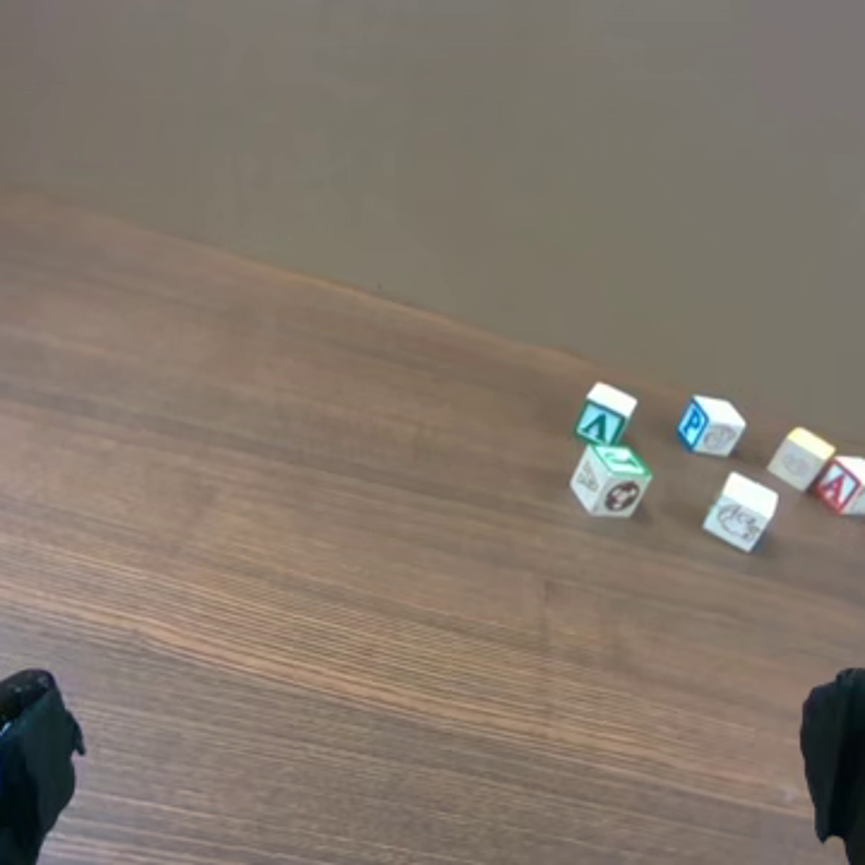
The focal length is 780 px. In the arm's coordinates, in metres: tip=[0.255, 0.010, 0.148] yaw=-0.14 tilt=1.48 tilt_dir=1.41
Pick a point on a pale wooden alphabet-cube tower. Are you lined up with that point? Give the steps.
Pale wooden alphabet-cube tower: at (611, 476)
Spot straight below the gripper: below the image
Gap right in the image ~ 0.132 m
Gap up in the image ~ 0.294 m
Image right, in the arm's axes = (cos(yaw), sin(yaw)) = (cos(-0.14), sin(-0.14)) = (0.990, -0.140)
Image up, in the arm's axes = (-sin(yaw), cos(yaw)) = (0.140, 0.990)
Move = gap right * image right + gap up * image up = 0.132 * (0.990, -0.140) + 0.294 * (0.140, 0.990) = (0.172, 0.273) m
Target = tip + move = (0.255, 0.010) + (0.172, 0.273) = (0.427, 0.283) m
Distance to move = sqrt(0.172**2 + 0.273**2) = 0.323 m
Lined up (within 0.02 m)? 0.323 >= 0.02, so no
